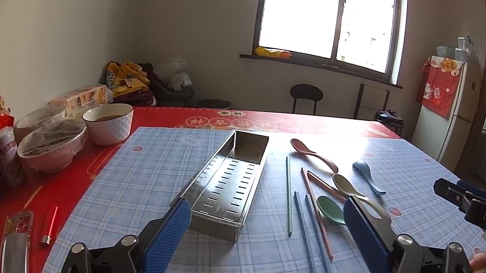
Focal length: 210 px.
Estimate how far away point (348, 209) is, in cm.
9.5
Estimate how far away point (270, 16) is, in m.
1.383
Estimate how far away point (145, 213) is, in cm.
25.2
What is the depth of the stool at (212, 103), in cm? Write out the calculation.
Physical size ~ 22.8 cm
Endpoints: (197, 103), (231, 105)
Size in pixels = sqrt((231 - 197)**2 + (105 - 103)**2) = 34 px
Distance from the camera = focal length * physical size / size in pixels = 210 * 22.8 / 34 = 140.8 cm
